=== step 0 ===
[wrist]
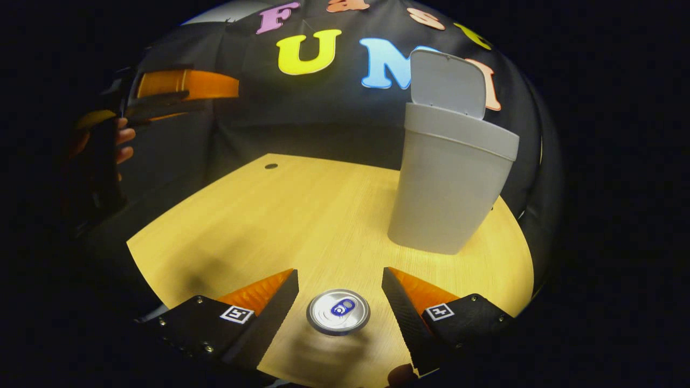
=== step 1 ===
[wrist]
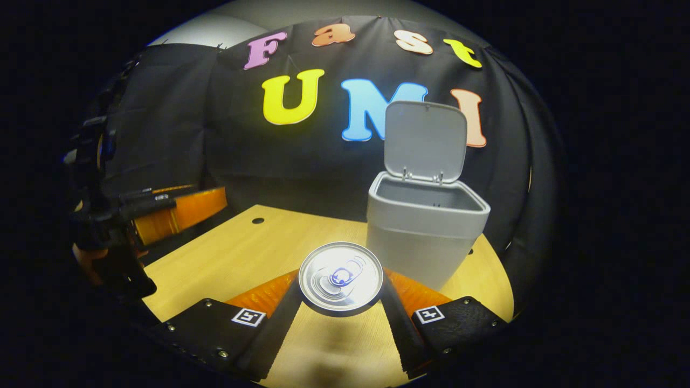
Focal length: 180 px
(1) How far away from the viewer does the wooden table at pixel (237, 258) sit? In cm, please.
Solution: Roughly 43.9 cm.
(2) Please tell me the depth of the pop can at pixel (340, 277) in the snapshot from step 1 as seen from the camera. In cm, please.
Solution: It's about 11.5 cm away.
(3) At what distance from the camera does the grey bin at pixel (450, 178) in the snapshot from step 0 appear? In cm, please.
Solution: Depth: 22.1 cm.
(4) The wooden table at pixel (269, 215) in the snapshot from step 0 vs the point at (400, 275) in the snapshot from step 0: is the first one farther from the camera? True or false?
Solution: True.
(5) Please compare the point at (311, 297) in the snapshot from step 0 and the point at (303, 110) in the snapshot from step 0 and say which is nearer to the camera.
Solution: The point at (311, 297) in the snapshot from step 0 is the nearer one.
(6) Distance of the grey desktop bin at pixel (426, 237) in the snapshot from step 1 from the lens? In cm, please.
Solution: 22.8 cm, roughly.
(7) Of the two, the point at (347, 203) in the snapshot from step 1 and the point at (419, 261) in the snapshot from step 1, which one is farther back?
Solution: It would be the point at (347, 203) in the snapshot from step 1.
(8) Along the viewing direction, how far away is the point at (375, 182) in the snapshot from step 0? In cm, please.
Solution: About 54.3 cm.
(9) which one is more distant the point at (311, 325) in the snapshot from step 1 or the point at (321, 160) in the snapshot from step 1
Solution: The point at (321, 160) in the snapshot from step 1 is the more distant one.
